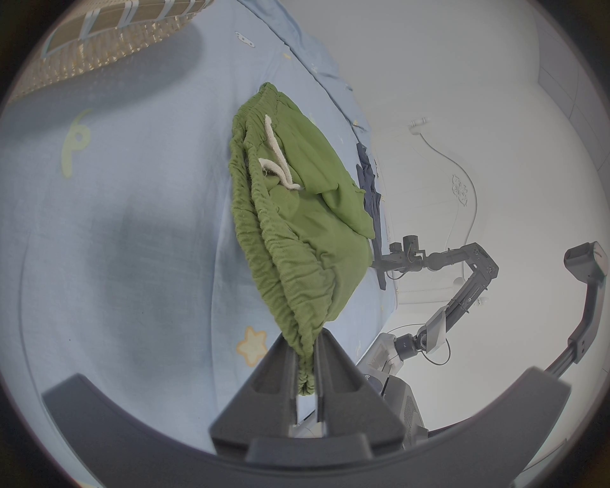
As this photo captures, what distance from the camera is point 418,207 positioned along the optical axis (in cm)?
94.7

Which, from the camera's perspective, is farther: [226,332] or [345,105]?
[345,105]

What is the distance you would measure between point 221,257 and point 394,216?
45.47 inches

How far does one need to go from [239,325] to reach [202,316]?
35mm

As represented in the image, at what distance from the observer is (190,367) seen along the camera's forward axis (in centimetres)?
8.5

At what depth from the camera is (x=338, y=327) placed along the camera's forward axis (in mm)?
276

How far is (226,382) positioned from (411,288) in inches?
42.48

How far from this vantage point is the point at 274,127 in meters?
0.17

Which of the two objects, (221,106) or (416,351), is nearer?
(221,106)

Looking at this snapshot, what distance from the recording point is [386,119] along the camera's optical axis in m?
1.19

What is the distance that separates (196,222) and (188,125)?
9.2 cm

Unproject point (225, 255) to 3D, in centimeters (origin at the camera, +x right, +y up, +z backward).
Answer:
(-6.7, -1.0, -12.9)

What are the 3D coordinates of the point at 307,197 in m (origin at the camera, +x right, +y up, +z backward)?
(0.003, 0.059, -0.204)

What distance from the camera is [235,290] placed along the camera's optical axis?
0.434 ft

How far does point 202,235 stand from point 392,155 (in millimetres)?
1436

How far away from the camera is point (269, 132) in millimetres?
161

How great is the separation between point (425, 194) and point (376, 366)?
107.0 centimetres

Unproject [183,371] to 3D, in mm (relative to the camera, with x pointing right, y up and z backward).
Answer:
(-85, -89, -80)

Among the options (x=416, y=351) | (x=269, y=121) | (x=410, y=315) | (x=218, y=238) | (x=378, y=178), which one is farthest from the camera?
(x=378, y=178)

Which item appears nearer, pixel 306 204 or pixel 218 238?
pixel 218 238

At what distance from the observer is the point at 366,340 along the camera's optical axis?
0.41m

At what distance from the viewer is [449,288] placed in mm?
751

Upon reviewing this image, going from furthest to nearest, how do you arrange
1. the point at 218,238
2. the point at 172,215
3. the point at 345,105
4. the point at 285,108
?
the point at 345,105, the point at 285,108, the point at 218,238, the point at 172,215
